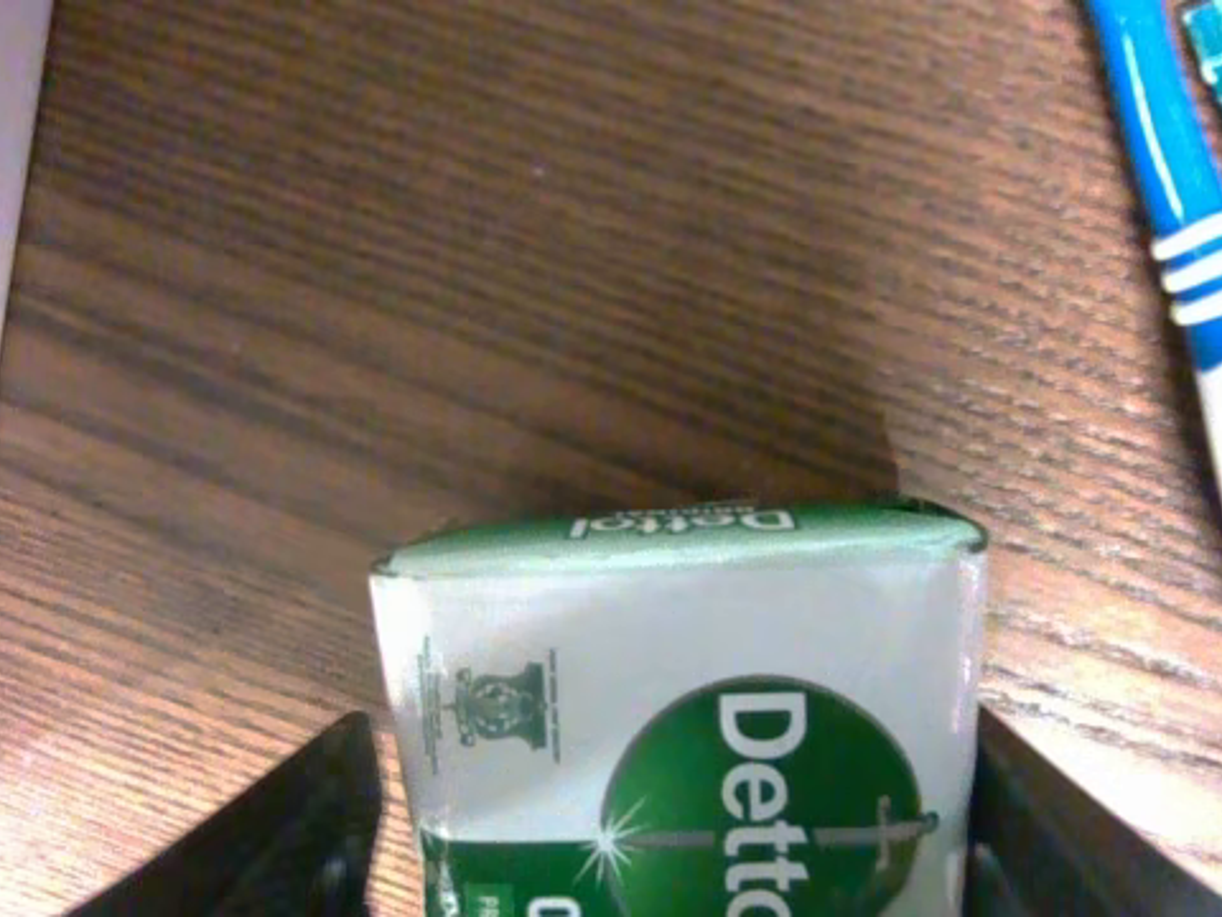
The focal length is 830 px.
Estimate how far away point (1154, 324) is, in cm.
9.0
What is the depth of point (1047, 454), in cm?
9.3
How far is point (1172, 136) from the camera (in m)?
0.084
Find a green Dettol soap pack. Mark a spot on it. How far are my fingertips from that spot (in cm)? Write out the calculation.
Where the fingertips would meet: at (622, 759), depth ≈ 9.5 cm
Green Dettol soap pack: at (686, 673), depth ≈ 6.9 cm
Ahead = object depth − fingertip depth = 6.9 − 9.5 = -2.6 cm
Right of the fingertips ≈ 0.5 cm
Down from the fingertips ≈ -1.7 cm
Distance = √(ahead² + right² + down²) = √((-2.6)² + 0.5² + (-1.7)²) = 3.1 cm
